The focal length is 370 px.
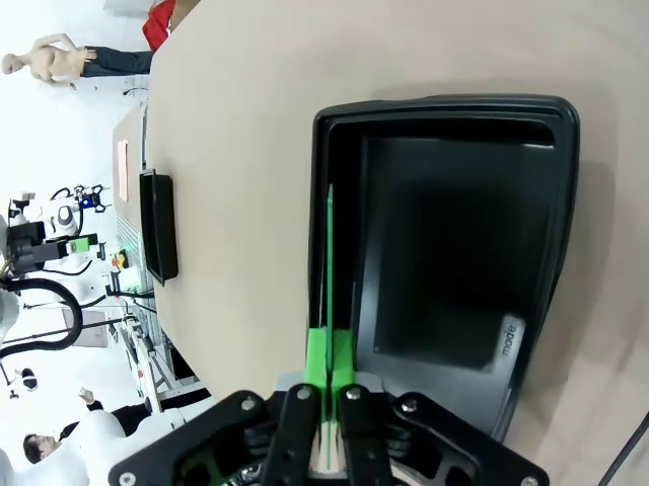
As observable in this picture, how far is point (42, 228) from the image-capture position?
50.9 cm

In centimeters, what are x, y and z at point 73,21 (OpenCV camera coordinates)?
(-226.1, -209.2, 218.9)

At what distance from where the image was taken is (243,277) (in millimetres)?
368

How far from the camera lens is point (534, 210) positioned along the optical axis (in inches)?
5.42

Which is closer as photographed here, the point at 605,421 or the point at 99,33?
the point at 605,421

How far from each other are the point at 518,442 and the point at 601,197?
0.128 meters

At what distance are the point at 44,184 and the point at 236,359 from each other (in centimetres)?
306.3

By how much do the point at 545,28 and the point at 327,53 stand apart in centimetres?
15.3

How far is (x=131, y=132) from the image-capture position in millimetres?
1578

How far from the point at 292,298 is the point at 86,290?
161.7cm

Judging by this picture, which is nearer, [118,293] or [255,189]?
[255,189]

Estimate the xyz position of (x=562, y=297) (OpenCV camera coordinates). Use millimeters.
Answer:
(104, 19, 133)

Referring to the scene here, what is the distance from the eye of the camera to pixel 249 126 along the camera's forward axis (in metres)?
0.322

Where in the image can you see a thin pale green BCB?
(330, 263)

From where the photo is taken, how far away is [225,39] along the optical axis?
1.144 feet

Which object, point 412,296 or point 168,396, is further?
point 168,396

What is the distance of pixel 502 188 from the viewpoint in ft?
0.487

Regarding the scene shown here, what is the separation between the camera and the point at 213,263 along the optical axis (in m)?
0.430
